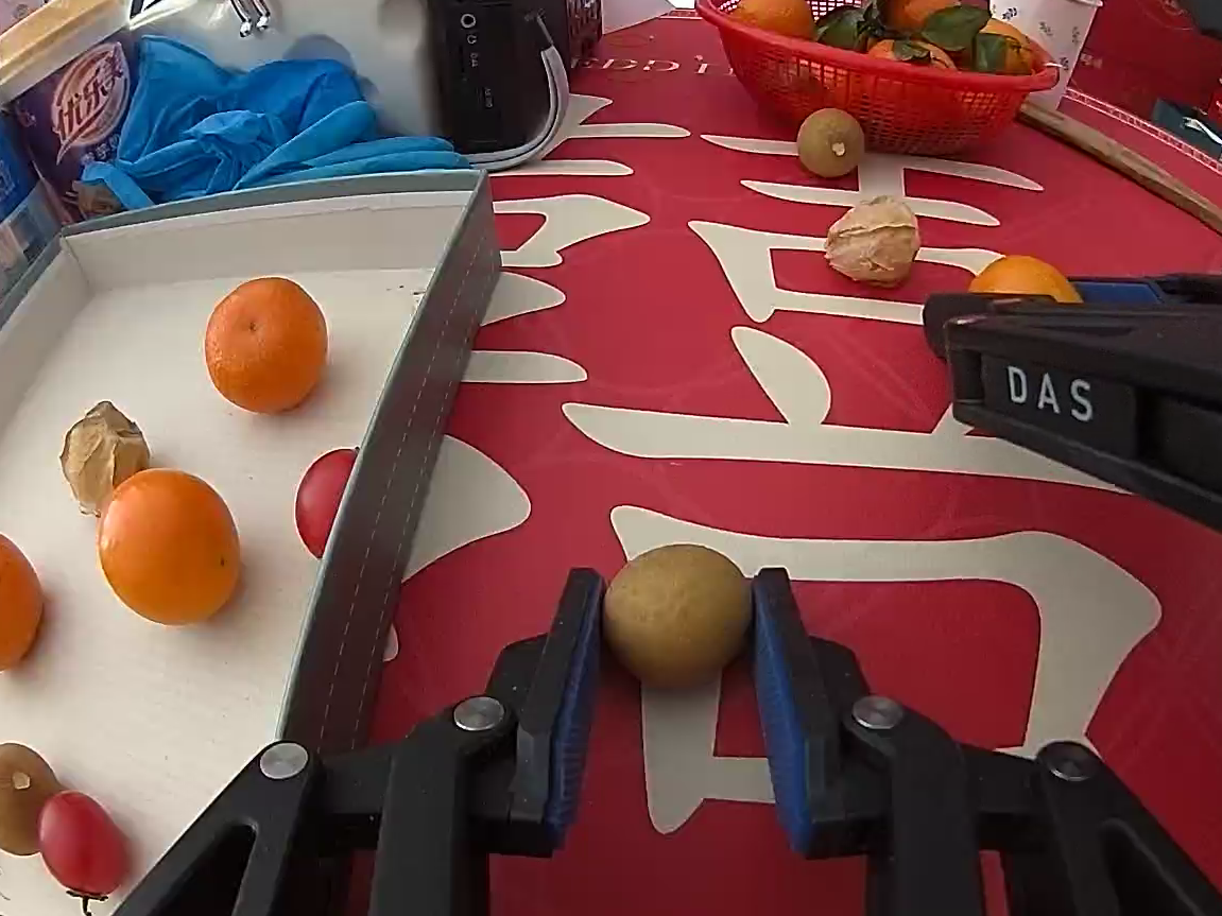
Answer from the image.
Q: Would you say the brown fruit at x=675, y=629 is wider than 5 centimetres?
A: no
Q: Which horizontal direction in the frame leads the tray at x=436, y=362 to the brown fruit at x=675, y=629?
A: right
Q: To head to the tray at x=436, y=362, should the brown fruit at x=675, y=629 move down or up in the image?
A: up
